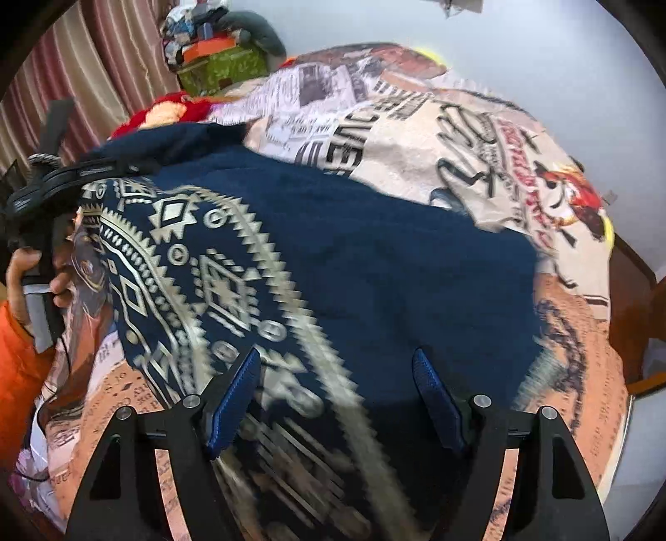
At what distance from the camera does pixel <511, 199> appear?
Roughly 0.217 meters.
Range to pixel <436, 187>?
Roughly 0.236 meters.
How far from the camera would you say pixel <241, 408> is?
Roughly 0.082 meters.
How big is the depth gap between pixel <251, 78> and pixel <390, 90>?
Roughly 0.766 meters.
